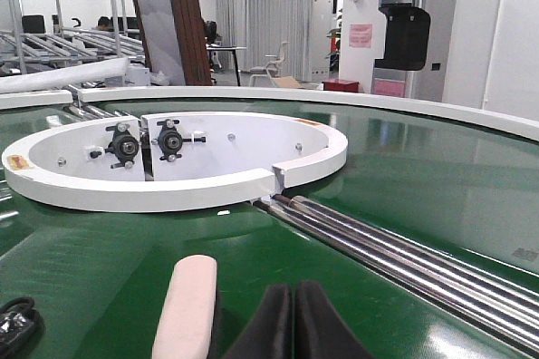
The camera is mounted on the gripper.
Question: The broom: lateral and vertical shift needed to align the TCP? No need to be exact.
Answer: Left 0.07 meters, down 0.12 meters

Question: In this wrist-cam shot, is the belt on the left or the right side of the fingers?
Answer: Left

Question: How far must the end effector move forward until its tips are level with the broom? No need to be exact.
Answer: Around 0.15 meters

